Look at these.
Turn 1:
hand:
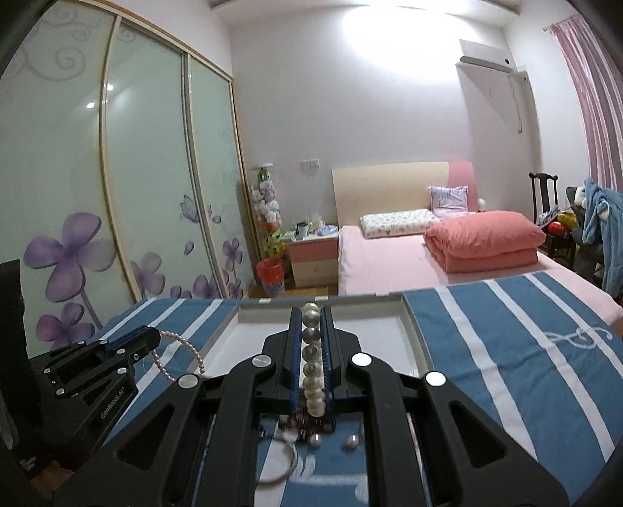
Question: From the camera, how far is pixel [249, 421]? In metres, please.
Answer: 0.05m.

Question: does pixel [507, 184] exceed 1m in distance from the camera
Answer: Yes.

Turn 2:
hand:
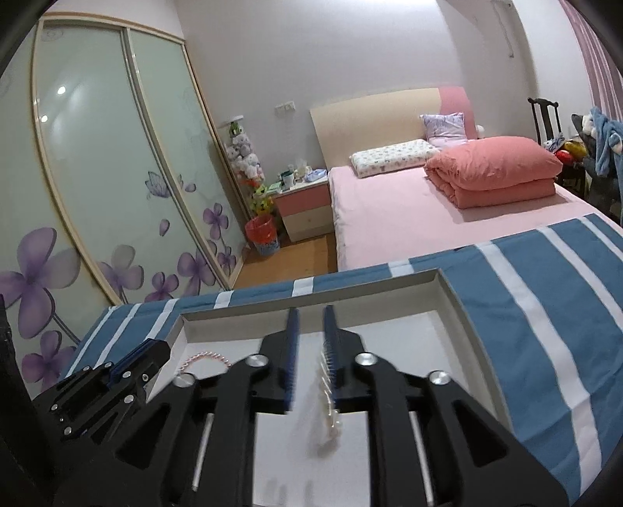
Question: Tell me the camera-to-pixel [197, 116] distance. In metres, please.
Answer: It's 1.68m away.

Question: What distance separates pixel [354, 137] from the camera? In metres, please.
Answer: The camera is 1.85m from pixel [354, 137].

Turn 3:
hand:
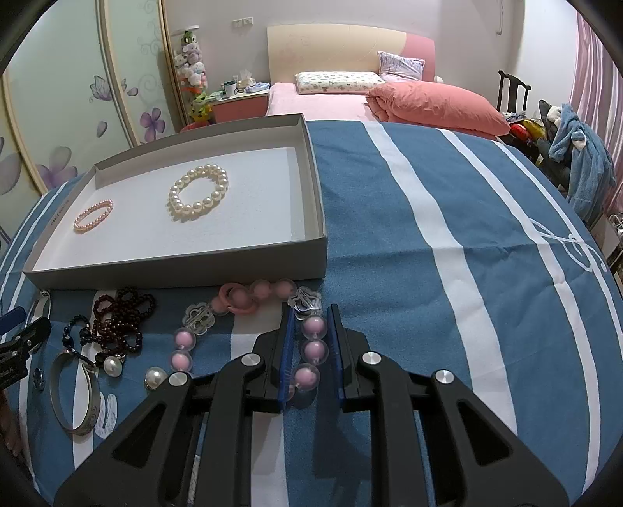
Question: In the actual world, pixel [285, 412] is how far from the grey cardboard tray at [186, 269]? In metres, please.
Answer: Around 0.09m.

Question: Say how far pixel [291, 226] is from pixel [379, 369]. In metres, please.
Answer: roughly 0.12m

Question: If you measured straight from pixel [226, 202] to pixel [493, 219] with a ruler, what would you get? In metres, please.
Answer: Estimated: 0.25m.

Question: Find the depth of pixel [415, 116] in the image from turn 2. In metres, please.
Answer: Somewhere near 1.69m.

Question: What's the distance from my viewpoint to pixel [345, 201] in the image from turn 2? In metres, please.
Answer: I'd say 1.36m.

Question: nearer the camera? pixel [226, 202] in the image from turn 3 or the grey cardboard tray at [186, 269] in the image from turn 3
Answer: It looks like the grey cardboard tray at [186, 269] in the image from turn 3 is nearer.

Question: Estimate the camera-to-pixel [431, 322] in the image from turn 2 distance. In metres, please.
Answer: The depth is 0.21m.

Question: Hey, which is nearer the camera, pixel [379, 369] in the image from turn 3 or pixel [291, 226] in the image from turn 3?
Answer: I'd say pixel [379, 369] in the image from turn 3.

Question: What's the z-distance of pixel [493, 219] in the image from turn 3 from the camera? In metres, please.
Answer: Around 0.18m.

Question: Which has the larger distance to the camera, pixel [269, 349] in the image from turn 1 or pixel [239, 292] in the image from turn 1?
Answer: Pixel [239, 292] in the image from turn 1 is the farther one.

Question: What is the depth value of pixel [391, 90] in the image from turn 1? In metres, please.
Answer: Pixel [391, 90] in the image from turn 1 sits about 1.91m away.

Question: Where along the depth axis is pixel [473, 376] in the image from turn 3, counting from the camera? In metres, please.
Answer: 0.10m from the camera.

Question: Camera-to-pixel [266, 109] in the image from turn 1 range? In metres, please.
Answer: It's about 2.13m away.

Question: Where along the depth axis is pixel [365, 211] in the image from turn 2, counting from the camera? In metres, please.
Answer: 1.18m.

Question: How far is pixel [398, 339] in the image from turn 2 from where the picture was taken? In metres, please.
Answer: Close to 0.21m.

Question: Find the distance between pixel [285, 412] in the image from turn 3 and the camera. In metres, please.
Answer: It's roughly 0.10m from the lens.

